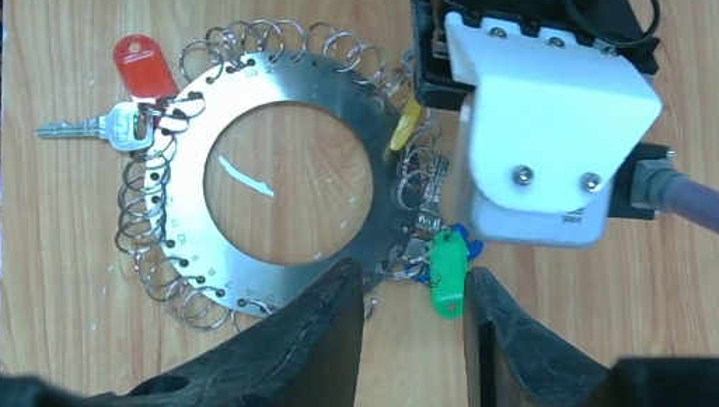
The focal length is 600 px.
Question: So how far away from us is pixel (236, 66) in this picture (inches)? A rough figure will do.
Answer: It's roughly 13 inches from the lens.

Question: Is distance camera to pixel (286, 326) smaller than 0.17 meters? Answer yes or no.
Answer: Yes

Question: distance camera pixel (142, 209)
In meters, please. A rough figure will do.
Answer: The depth is 0.31 meters.

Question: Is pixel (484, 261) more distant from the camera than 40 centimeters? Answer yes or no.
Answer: No

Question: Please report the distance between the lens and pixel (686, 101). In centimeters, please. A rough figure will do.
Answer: Somewhere near 37 centimeters.

